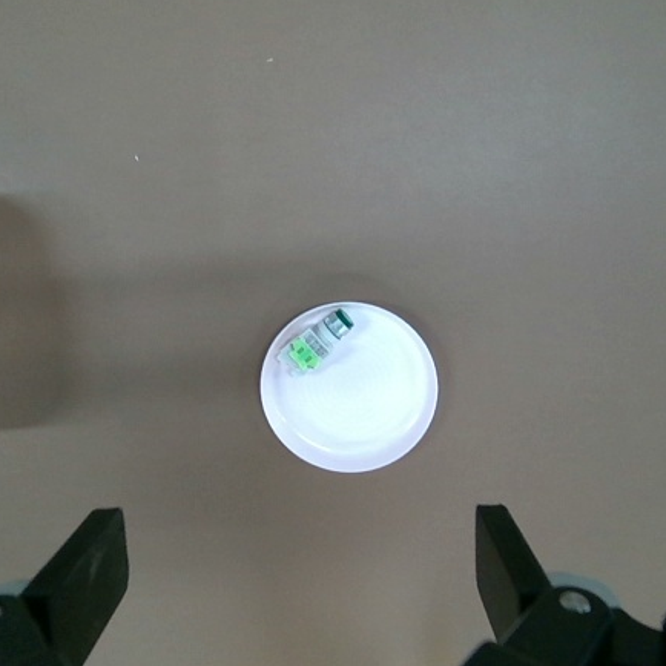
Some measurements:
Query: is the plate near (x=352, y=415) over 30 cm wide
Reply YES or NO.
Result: NO
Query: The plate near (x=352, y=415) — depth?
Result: 638 mm
